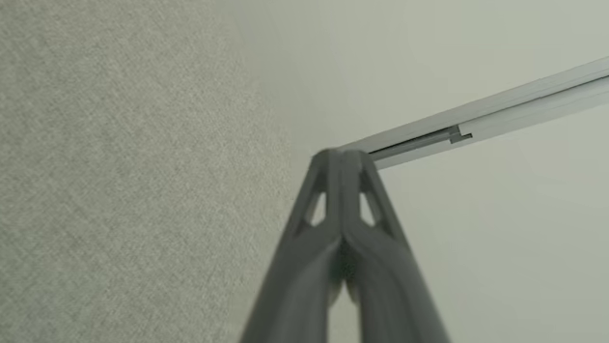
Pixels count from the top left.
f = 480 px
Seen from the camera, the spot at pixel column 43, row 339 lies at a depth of 7 inches.
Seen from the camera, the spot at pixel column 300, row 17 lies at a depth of 25 inches.
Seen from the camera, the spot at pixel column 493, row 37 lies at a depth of 25 inches.
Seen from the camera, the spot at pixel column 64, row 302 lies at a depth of 7 inches.
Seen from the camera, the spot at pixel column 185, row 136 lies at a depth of 11 inches.
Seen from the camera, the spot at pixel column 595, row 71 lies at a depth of 24 inches.
